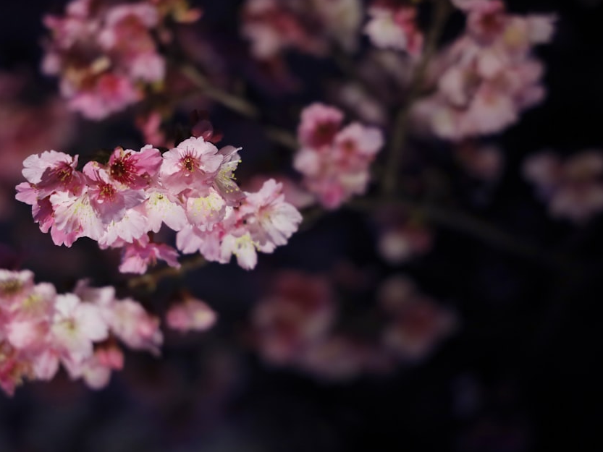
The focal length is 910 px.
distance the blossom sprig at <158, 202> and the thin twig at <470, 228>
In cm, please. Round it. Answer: 24 cm
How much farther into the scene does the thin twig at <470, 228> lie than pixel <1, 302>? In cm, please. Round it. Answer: 16 cm
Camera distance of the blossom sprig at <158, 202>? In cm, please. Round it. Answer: 33 cm
